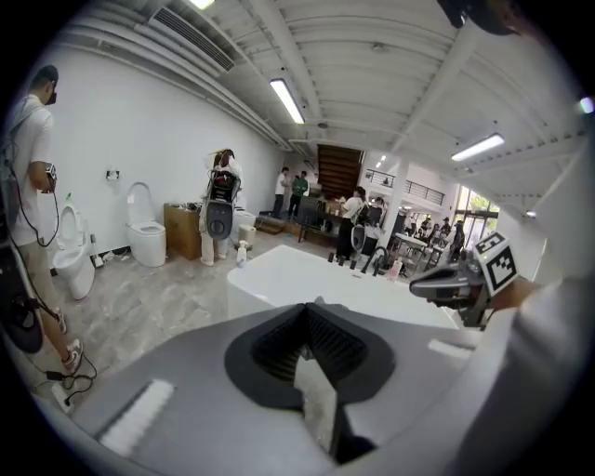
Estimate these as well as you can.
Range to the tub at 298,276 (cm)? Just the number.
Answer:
87.5
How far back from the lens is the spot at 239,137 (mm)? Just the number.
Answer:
2503
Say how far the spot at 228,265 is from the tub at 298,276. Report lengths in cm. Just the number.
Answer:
128.6
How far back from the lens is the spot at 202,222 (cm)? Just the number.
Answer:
146.3
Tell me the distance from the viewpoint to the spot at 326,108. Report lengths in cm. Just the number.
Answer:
205.5
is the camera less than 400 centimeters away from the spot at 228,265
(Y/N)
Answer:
Y.
